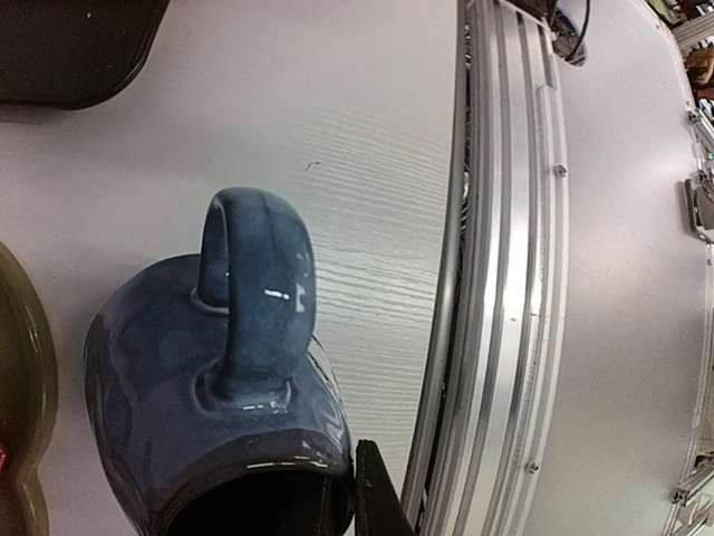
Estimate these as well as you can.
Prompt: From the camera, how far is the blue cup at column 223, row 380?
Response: Approx. 2.8 inches

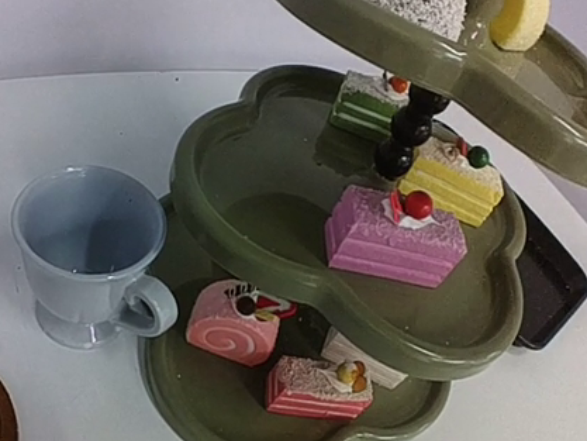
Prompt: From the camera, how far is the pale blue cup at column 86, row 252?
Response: Approx. 11.6 inches

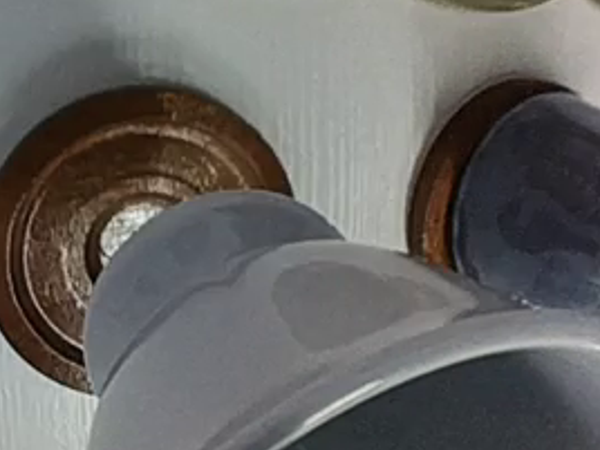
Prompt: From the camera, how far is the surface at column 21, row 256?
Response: Approx. 9.1 inches

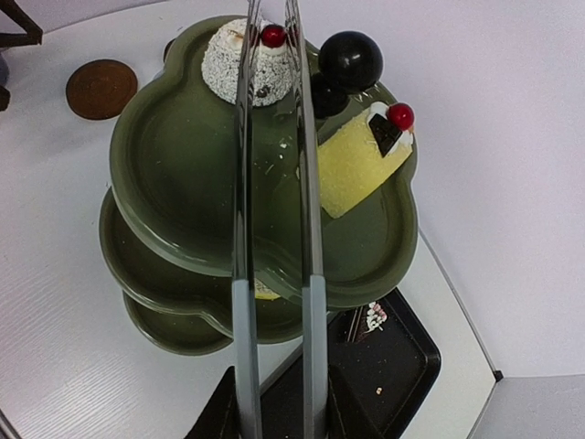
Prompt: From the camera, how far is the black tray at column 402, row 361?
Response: Approx. 18.7 inches

